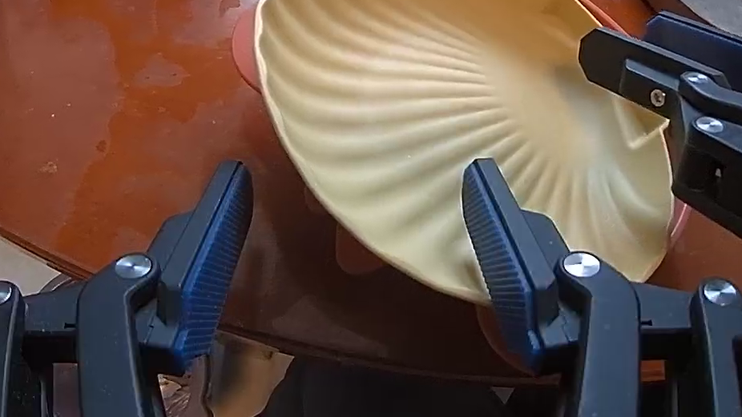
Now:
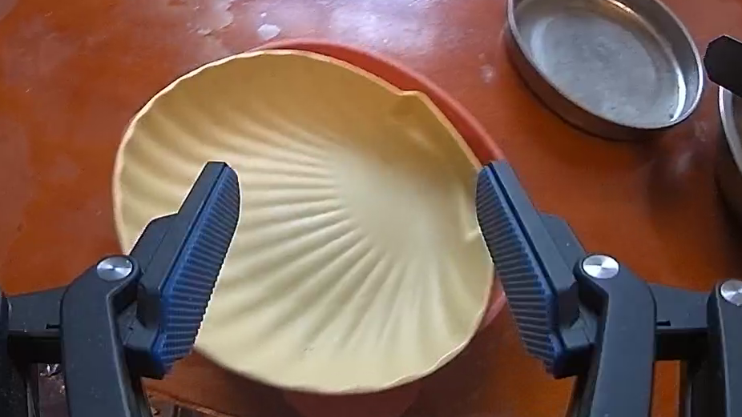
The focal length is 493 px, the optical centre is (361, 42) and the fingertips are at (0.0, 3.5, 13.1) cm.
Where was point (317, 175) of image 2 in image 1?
[467, 69]
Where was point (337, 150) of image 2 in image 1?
[486, 46]
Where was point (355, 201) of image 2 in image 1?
[512, 100]
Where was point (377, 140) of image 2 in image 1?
[526, 40]
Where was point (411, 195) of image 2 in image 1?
[569, 99]
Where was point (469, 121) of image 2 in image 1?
[614, 26]
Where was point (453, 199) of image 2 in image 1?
[612, 107]
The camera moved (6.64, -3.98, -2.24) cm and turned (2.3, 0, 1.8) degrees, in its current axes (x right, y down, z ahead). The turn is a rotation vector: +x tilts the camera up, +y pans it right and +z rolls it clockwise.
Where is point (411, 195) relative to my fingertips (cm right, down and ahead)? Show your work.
Match in image 1: (569, 99)
Lens distortion: too large to triangulate
Depth ≈ 19.2 cm
Right of the camera ≈ 2.0 cm
Down from the camera ≈ 6.2 cm
From the fingertips = (right, down, depth) − fingertips = (2.0, 6.2, 19.2) − (0.0, 3.5, 13.1) = (2.0, 2.7, 6.1) cm
If I closed now, would that point be between the fingertips? no
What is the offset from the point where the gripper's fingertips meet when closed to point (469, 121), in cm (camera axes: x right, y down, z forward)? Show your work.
Match in image 1: (614, 26)
Lens distortion: too large to triangulate
Depth ≈ 21.5 cm
Right of the camera = (x − centre x) × depth / focal length = (469 − 361) × 21.5 / 493 = 4.7 cm
Down from the camera = (y − centre y) × depth / focal length = (121 − 42) × 21.5 / 493 = 3.4 cm
From the fingertips = (right, down, depth) − fingertips = (4.7, 3.4, 21.5) − (0.0, 3.5, 13.1) = (4.7, -0.1, 8.4) cm
If I closed now, would that point be between the fingertips? no
